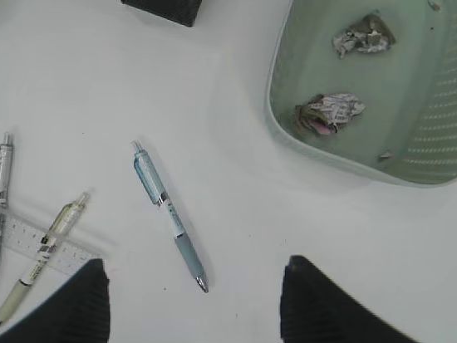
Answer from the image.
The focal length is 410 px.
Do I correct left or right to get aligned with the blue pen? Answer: left
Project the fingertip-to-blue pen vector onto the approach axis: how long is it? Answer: 22.0 cm
